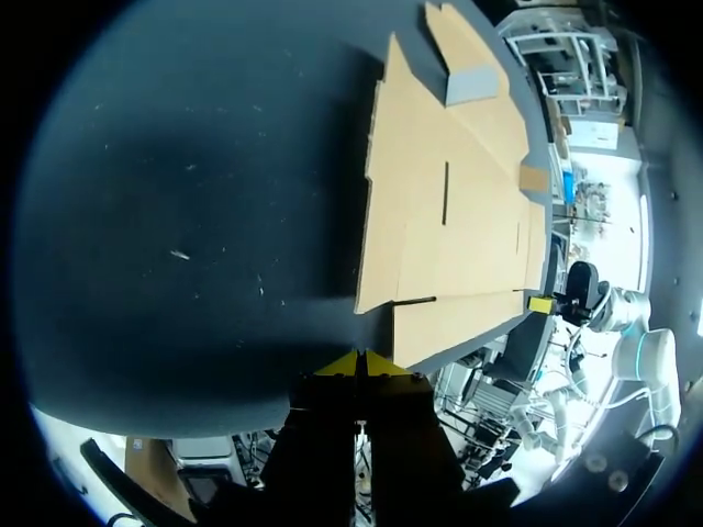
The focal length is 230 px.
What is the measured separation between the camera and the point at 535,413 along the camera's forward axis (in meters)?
1.213

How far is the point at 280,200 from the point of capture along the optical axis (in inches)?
3.09

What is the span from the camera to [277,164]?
0.245ft

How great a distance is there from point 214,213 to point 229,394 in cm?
7.1

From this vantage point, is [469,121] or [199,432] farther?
[469,121]

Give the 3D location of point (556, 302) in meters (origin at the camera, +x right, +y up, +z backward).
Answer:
(0.319, -0.051, -0.277)

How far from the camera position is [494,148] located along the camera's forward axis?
188 mm

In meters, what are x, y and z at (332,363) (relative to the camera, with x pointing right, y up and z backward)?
(-0.012, -0.038, -0.089)

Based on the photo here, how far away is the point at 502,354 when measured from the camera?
3.400 feet

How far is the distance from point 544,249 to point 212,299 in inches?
15.91

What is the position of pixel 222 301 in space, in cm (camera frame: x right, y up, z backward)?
(-4.9, -1.1, -7.0)

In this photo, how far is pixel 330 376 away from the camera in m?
0.077

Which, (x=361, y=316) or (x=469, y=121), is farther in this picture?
(x=469, y=121)

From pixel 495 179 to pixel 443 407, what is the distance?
185.6cm

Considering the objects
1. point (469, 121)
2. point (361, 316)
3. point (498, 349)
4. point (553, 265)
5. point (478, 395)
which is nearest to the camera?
point (361, 316)

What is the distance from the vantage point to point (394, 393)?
2.59 inches

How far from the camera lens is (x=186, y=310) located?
0.204 feet

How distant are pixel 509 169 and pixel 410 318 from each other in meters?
0.231

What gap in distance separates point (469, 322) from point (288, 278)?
158mm

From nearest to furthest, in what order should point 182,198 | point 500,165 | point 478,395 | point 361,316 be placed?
point 182,198 → point 361,316 → point 500,165 → point 478,395

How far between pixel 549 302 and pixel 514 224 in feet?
0.510

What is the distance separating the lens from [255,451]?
64.2 centimetres

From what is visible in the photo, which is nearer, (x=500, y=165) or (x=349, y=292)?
(x=349, y=292)
